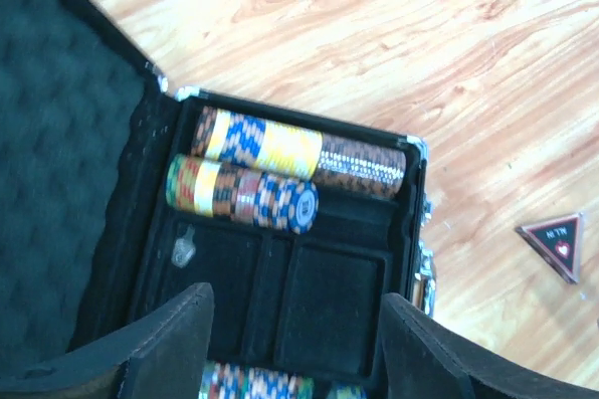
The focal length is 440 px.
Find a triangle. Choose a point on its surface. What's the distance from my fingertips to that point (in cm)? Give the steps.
Where the fingertips would meet: pixel (296, 299), depth ≈ 14.9 cm
Triangle: pixel (552, 235), depth ≈ 39.0 cm
Forward = object depth − fingertip depth = 39.0 − 14.9 = 24.1 cm
Right of the fingertips ≈ 23.1 cm
Down from the fingertips ≈ -2.7 cm
Distance = √(forward² + right² + down²) = √(24.1² + 23.1² + (-2.7)²) = 33.5 cm
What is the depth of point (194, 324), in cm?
12.6
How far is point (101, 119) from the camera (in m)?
0.294
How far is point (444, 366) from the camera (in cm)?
8.5
